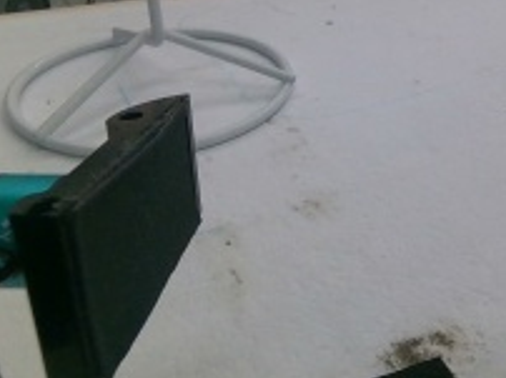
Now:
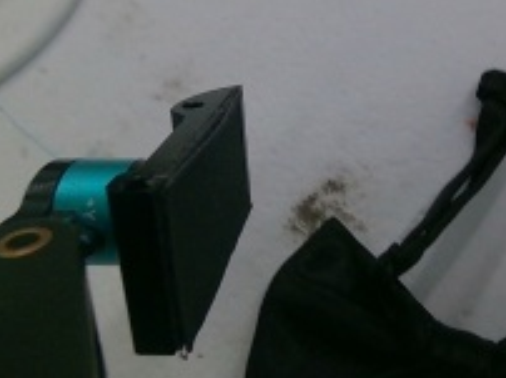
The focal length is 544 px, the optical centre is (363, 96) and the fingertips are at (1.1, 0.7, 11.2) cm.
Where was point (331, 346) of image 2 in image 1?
out of view
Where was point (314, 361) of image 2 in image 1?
out of view
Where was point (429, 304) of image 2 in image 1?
out of view
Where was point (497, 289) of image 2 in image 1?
out of view
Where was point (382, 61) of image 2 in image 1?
out of view
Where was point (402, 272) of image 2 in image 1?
out of view
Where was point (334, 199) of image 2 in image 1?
[439, 350]
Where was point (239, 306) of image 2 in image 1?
out of view
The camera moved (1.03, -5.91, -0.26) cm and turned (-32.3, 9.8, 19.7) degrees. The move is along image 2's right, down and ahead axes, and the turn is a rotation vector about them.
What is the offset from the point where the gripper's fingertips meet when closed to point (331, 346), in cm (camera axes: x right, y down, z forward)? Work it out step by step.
Same point in image 1: out of view, so can't triangulate
Depth by eye ≈ 14.5 cm
Right of the camera = (x - centre x) × depth / focal length = (331 - 363) × 14.5 / 544 = -0.9 cm
Down from the camera = (y - centre y) × depth / focal length = (346 - 96) × 14.5 / 544 = 6.7 cm
From the fingertips = (right, down, depth) - fingertips = (-0.9, 6.7, 14.5) - (1.1, 0.7, 11.2) = (-2.0, 6.0, 3.3) cm
Is that point where the fingertips would close? no
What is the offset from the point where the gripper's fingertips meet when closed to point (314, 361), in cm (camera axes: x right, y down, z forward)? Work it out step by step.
Same point in image 1: out of view, so can't triangulate
Depth by eye ≈ 14.4 cm
Right of the camera = (x - centre x) × depth / focal length = (314 - 363) × 14.4 / 544 = -1.3 cm
Down from the camera = (y - centre y) × depth / focal length = (361 - 96) × 14.4 / 544 = 7.0 cm
From the fingertips = (right, down, depth) - fingertips = (-1.3, 7.0, 14.4) - (1.1, 0.7, 11.2) = (-2.4, 6.3, 3.2) cm
Is that point where the fingertips would close? no
